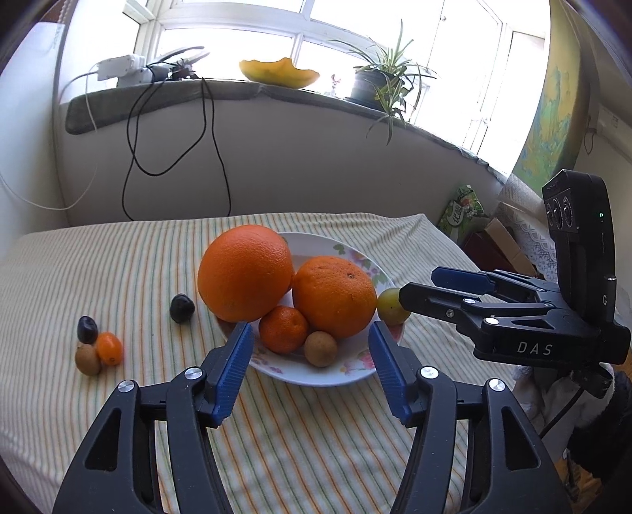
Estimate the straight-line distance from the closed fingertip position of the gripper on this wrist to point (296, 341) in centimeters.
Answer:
4.9

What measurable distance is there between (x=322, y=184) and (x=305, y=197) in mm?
53

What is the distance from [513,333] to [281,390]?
0.159 meters

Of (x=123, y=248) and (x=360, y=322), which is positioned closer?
(x=360, y=322)

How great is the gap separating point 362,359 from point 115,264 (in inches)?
10.91

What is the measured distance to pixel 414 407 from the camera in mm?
63

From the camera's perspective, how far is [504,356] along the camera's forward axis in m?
0.082

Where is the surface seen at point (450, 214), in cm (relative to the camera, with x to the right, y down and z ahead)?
(52.1, -18.0, 78.9)

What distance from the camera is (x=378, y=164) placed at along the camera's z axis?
58.8 cm

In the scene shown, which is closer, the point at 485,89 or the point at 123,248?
the point at 123,248

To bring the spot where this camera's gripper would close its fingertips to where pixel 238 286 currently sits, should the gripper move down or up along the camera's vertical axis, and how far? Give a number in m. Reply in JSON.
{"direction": "up", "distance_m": 0.020}

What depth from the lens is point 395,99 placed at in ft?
1.260

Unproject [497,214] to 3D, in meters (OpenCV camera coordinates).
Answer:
(0.947, -0.249, 0.953)

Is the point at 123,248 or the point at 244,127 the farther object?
the point at 244,127

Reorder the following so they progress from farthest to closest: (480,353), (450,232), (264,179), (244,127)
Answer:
(450,232) → (264,179) → (244,127) → (480,353)

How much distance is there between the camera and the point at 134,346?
15.8 cm

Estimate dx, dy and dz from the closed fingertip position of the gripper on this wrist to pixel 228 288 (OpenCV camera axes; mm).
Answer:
(-52, -19, 15)

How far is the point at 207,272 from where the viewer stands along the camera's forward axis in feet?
0.488

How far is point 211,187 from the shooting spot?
477 millimetres

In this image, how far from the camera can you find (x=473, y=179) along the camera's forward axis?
76.0 centimetres

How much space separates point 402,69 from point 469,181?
0.560 meters

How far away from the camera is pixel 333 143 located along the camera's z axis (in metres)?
0.511

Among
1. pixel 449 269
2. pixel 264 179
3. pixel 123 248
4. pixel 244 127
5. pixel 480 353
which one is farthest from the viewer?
pixel 264 179

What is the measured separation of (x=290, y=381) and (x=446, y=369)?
16.9 centimetres

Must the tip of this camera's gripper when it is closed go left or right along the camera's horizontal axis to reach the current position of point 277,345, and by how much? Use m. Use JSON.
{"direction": "left", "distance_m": 0.024}

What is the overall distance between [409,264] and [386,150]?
1.223 feet

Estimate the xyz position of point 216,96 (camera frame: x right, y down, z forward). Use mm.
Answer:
(-180, -313, 354)
